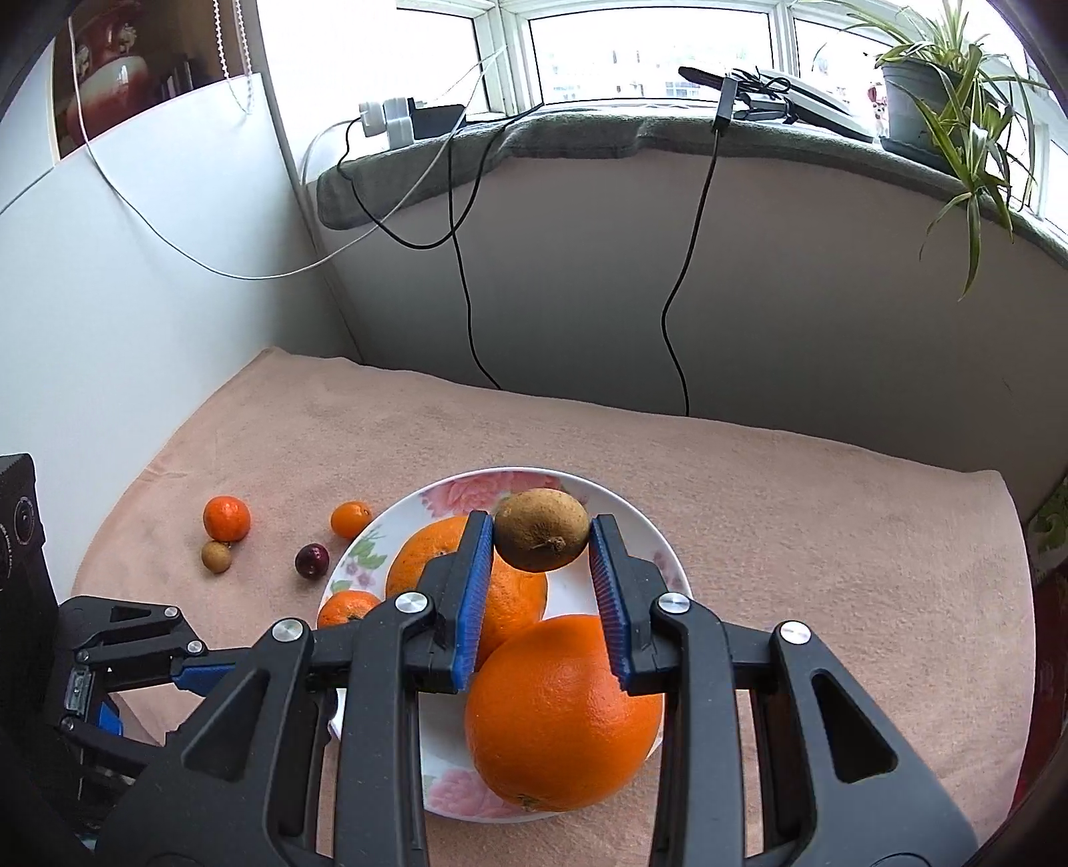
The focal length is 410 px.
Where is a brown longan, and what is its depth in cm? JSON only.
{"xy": [543, 539], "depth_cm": 11.2}
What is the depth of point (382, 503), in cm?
25.8
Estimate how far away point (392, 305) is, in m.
0.511
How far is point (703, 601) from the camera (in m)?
0.179
